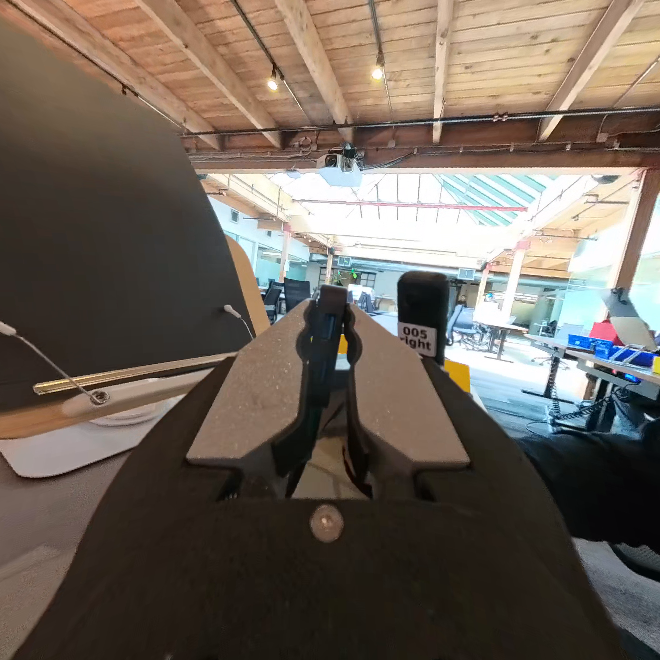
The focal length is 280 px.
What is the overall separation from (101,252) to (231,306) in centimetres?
15.6

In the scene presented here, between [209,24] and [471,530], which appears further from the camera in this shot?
[209,24]

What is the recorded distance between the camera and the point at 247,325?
15.85 inches

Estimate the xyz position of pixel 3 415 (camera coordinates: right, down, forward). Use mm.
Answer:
(-221, 58, 188)

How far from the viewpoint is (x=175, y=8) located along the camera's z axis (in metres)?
2.635

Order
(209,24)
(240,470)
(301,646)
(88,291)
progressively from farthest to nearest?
(209,24), (88,291), (240,470), (301,646)

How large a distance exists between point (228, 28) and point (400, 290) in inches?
164.53

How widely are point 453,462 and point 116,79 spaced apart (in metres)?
6.115

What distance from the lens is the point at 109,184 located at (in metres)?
0.321

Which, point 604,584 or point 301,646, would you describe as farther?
point 604,584

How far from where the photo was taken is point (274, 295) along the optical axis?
422.4 cm

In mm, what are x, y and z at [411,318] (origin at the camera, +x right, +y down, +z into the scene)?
(77, -11, 261)

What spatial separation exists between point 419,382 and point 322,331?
2.13 inches

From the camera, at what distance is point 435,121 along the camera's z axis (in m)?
3.170

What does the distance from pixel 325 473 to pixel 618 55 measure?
436.9 centimetres

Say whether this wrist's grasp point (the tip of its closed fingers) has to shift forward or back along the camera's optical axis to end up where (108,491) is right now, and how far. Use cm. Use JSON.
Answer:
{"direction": "back", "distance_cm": 9.4}

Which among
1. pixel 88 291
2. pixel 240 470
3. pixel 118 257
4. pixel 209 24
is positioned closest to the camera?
pixel 240 470

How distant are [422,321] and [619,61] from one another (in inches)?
169.50

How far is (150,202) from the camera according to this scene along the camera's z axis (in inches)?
14.17

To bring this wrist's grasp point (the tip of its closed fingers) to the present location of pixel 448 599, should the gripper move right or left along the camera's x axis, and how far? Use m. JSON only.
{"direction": "right", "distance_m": 0.018}

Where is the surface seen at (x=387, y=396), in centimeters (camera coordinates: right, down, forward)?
(1.7, 1.9, 8.0)

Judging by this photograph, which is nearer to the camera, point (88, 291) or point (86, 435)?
point (88, 291)

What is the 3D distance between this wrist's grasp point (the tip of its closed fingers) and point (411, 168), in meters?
4.782

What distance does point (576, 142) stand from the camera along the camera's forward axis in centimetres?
341.3

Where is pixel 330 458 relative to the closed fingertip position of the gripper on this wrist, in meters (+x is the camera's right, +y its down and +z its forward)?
(0.001, 0.174, 0.190)

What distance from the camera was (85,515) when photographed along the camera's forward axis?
0.220 metres

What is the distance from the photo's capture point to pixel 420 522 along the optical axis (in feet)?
0.164
